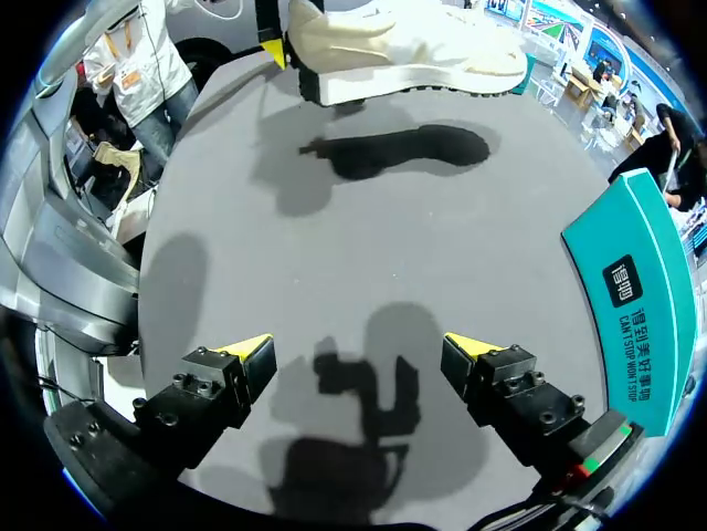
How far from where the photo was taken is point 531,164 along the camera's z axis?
0.30 metres

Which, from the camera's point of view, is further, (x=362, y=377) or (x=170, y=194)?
(x=170, y=194)

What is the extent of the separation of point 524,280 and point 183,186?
1.692ft

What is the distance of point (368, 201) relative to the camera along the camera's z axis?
0.27m

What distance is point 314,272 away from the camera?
0.775 feet

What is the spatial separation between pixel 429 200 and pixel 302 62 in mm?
209

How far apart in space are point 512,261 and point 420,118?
0.902 ft

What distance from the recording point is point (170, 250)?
0.25 metres

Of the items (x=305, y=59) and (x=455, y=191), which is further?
(x=455, y=191)

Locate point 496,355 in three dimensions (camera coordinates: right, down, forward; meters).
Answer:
(0.050, 0.037, 0.068)

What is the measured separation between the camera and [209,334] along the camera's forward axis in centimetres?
20.8

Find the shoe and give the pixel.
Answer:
(398, 50)

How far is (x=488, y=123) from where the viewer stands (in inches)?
13.67

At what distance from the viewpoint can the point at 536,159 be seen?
309 mm

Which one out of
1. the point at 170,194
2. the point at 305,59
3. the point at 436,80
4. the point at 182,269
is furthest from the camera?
the point at 170,194

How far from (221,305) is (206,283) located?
0.04 m

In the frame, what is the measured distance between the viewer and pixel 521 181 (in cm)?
28.5

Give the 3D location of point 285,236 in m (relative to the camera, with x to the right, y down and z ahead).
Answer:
(-0.082, -0.021, 0.255)
